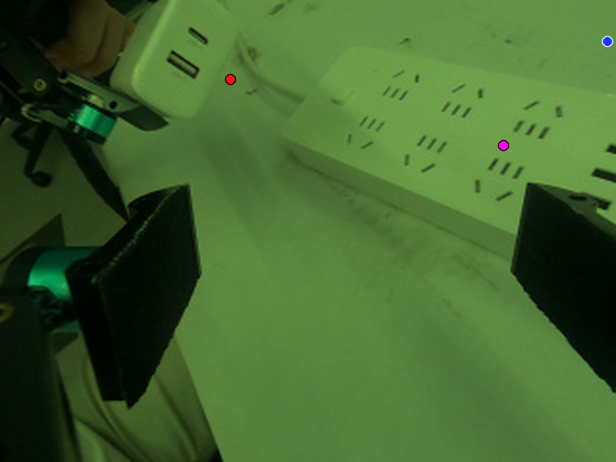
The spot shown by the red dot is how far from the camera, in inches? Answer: 15.6 inches.
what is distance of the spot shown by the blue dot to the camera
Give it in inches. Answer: 9.5 inches.
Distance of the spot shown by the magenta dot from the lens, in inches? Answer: 8.1 inches.
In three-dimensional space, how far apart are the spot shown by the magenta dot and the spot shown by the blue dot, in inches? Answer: 4.4 inches.
